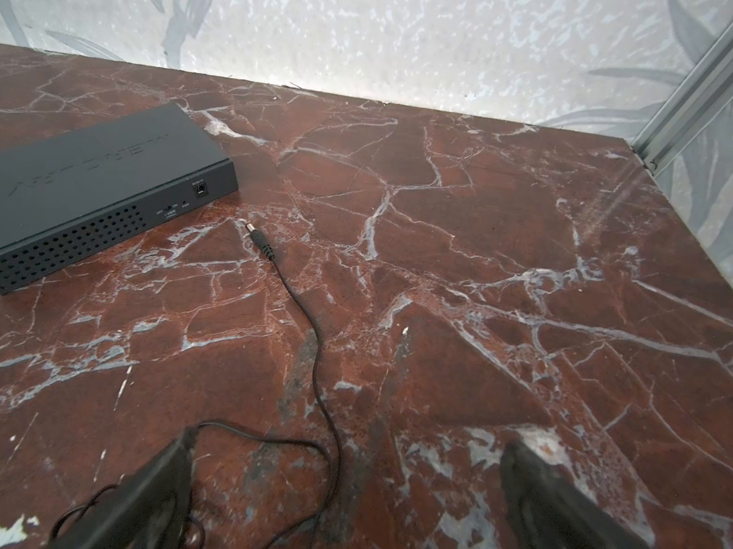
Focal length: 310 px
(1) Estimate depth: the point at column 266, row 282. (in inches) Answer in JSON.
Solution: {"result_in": 7.8}
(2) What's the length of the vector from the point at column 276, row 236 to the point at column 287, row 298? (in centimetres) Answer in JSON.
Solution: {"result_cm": 5.2}
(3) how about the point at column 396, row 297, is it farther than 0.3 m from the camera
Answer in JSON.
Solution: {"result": false}
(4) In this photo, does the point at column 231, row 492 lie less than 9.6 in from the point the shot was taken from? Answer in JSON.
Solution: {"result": true}
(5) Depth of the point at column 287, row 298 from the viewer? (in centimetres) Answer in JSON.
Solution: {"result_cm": 19.4}
